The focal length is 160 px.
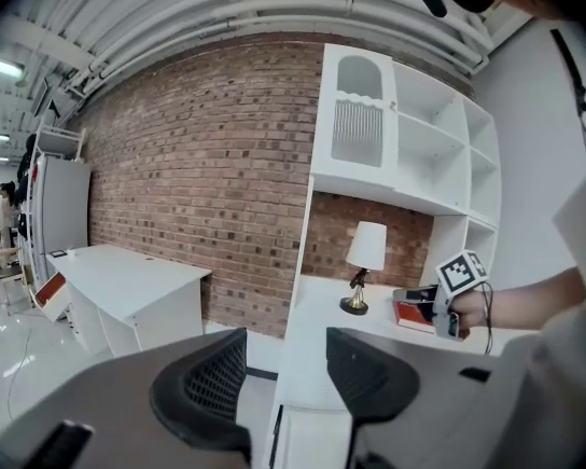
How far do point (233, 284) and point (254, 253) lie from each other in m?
0.244

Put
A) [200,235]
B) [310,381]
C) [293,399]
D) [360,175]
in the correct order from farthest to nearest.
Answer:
[200,235] > [360,175] > [310,381] > [293,399]

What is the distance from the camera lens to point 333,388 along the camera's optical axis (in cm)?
26.9

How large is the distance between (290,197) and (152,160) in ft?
3.479

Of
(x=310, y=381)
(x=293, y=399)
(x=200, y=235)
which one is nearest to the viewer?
(x=293, y=399)

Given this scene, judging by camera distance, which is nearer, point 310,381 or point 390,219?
point 310,381

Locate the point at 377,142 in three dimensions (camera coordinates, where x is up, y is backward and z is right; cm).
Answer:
(32.8, -51.1, 30.0)

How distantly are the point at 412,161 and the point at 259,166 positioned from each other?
0.833m

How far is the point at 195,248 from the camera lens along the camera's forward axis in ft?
3.053

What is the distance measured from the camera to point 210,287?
944mm

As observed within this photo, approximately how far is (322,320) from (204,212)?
2.847 feet

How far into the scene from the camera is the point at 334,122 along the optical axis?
20.31 inches

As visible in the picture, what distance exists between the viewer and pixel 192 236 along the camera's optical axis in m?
0.927

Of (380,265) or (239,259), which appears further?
(239,259)

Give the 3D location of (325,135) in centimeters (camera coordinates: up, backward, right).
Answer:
(34.4, -52.0, 11.5)

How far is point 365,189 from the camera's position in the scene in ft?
1.993

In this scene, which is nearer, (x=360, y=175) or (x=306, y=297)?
(x=360, y=175)

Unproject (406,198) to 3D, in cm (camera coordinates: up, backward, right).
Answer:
(15.2, -59.4, 46.5)

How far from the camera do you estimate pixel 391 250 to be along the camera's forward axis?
851 millimetres

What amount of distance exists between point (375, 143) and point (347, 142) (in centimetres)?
10.3

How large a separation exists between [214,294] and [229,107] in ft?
3.940

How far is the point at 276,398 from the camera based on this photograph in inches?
9.18

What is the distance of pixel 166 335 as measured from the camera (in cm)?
54.9
